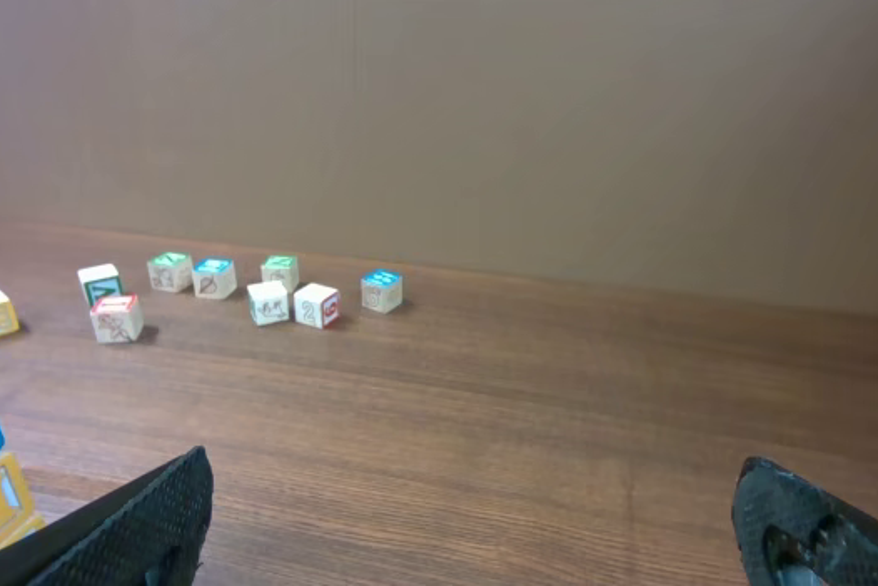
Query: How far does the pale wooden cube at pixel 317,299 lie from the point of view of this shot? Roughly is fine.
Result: Around 50 centimetres
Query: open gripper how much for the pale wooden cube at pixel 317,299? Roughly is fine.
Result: Around 4 centimetres
